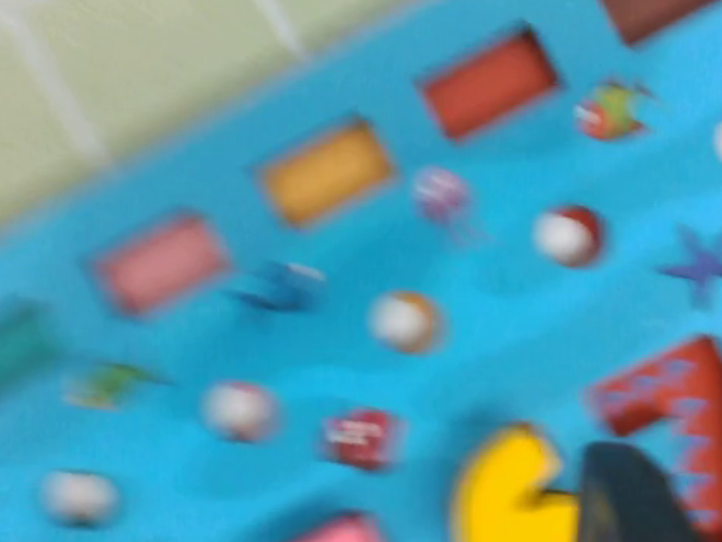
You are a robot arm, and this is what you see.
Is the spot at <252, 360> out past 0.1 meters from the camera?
Yes.
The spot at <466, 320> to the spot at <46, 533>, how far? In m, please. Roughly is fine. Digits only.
0.12
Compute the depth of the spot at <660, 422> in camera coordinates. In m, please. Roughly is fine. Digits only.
0.22
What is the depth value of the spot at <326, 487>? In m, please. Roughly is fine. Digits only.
0.23
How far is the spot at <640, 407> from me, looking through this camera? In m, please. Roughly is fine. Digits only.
0.22
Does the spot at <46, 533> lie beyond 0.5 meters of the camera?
No.
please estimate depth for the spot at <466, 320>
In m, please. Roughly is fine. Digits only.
0.23
